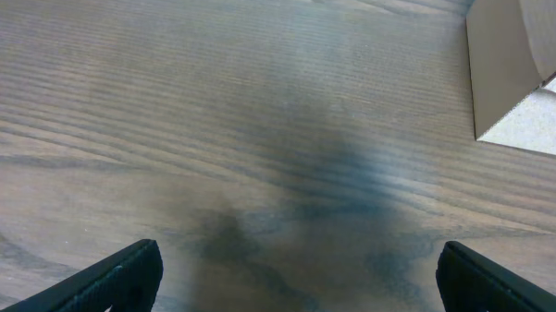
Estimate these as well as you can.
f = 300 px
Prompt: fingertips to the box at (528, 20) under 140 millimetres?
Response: no

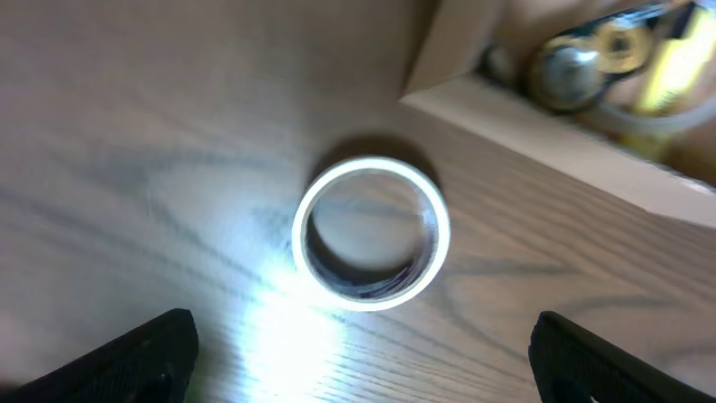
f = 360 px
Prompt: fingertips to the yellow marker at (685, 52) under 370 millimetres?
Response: yes

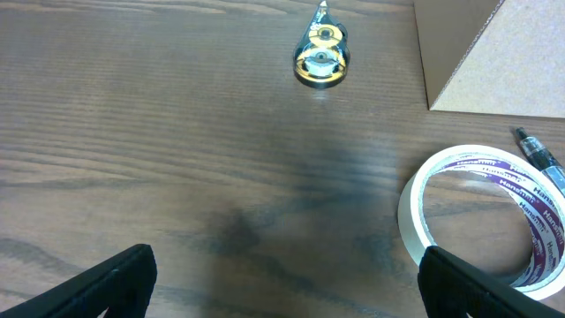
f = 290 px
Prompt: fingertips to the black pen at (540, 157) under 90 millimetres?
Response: no

